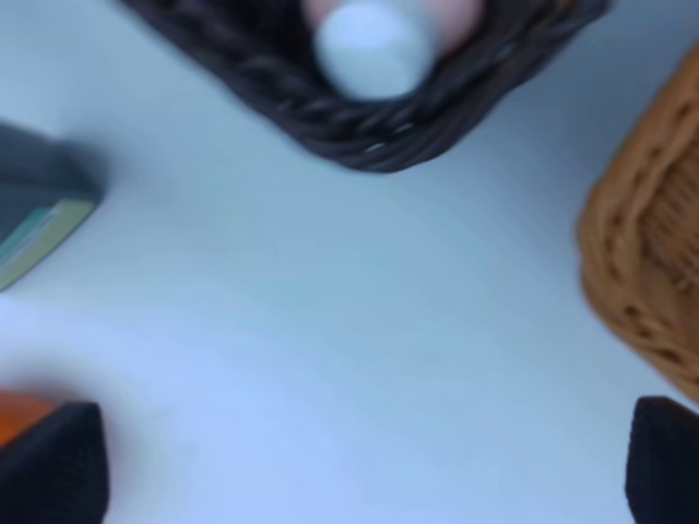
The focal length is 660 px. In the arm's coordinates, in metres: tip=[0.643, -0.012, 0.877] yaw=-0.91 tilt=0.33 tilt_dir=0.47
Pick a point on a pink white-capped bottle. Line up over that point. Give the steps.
Pink white-capped bottle: at (379, 48)
Spot straight below the gripper: (336, 317)
Offset right in the picture ≈ 0.007 m
Offset up in the picture ≈ 0.083 m
Picture right, in the arm's axes = (cos(yaw), sin(yaw)) = (cos(-0.91), sin(-0.91)) = (0.614, -0.790)
Picture up, in the arm's axes = (-sin(yaw), cos(yaw)) = (0.790, 0.614)
Move = offset right × picture right + offset up × picture up = 0.007 × (0.614, -0.790) + 0.083 × (0.790, 0.614) = (0.070, 0.045) m
Target = tip + move = (0.643, -0.012) + (0.070, 0.045) = (0.713, 0.033) m
Length of the move = √(0.070² + 0.045²) = 0.083 m
Lined up before the move (within 0.02 m)? 0.083 ≥ 0.02, so no
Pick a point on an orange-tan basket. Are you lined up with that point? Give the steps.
Orange-tan basket: at (629, 262)
Spot straight below the gripper: (336, 317)
Offset right in the picture ≈ 0.080 m
Offset up in the picture ≈ 0.026 m
Picture right, in the arm's axes = (cos(yaw), sin(yaw)) = (cos(-0.91), sin(-0.91)) = (0.614, -0.790)
Picture up, in the arm's axes = (-sin(yaw), cos(yaw)) = (0.790, 0.614)
Move = offset right × picture right + offset up × picture up = 0.080 × (0.614, -0.790) + 0.026 × (0.790, 0.614) = (0.070, -0.047) m
Target = tip + move = (0.643, -0.012) + (0.070, -0.047) = (0.713, -0.059) m
Length of the move = √(0.070² + (-0.047)²) = 0.084 m
Lined up (within 0.02 m)? 0.084 ≥ 0.02, so no
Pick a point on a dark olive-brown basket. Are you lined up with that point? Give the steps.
Dark olive-brown basket: at (253, 43)
Spot straight below the gripper: (336, 317)
Offset right in the picture ≈ -0.026 m
Offset up in the picture ≈ 0.084 m
Picture right, in the arm's axes = (cos(yaw), sin(yaw)) = (cos(-0.91), sin(-0.91)) = (0.614, -0.790)
Picture up, in the arm's axes = (-sin(yaw), cos(yaw)) = (0.790, 0.614)
Move = offset right × picture right + offset up × picture up = -0.026 × (0.614, -0.790) + 0.084 × (0.790, 0.614) = (0.050, 0.072) m
Target = tip + move = (0.643, -0.012) + (0.050, 0.072) = (0.693, 0.060) m
Length of the move = √(0.050² + 0.072²) = 0.088 m
Lined up (within 0.02 m)? 0.088 ≥ 0.02, so no
